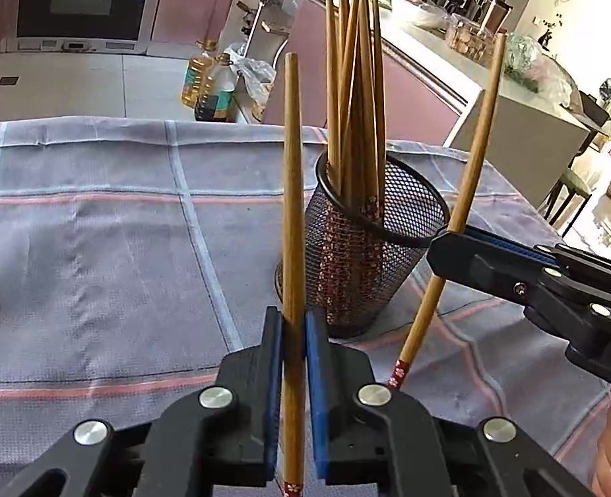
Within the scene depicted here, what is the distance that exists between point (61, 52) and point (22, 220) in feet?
7.50

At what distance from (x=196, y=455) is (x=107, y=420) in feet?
0.48

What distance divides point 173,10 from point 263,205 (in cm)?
222.1

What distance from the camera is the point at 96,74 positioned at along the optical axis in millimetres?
1791

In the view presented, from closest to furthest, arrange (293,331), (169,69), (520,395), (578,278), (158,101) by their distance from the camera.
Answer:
(293,331) < (578,278) < (520,395) < (158,101) < (169,69)

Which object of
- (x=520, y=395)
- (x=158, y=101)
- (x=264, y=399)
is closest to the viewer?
(x=264, y=399)

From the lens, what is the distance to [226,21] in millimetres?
1903

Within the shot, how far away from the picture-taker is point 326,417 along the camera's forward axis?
79 millimetres

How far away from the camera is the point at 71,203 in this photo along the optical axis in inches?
10.24

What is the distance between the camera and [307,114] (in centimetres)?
124.6

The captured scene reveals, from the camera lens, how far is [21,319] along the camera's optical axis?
7.47 inches

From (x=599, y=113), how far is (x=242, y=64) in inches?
92.57

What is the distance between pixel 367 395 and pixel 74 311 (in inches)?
7.71

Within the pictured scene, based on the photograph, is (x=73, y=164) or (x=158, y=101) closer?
(x=73, y=164)

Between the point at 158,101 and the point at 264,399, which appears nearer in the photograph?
the point at 264,399

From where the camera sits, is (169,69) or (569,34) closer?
(169,69)

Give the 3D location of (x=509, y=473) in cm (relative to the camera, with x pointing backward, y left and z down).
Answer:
(-5.8, -3.7, 4.1)

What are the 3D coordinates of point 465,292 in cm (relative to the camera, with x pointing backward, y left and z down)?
(-35.0, -14.5, 4.1)

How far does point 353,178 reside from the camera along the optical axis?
0.824ft

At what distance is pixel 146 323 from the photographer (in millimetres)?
227

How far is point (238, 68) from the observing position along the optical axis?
66.76 inches

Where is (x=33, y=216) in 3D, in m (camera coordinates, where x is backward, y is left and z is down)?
(-0.239, 0.190, -0.019)

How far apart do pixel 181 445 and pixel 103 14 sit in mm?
2458
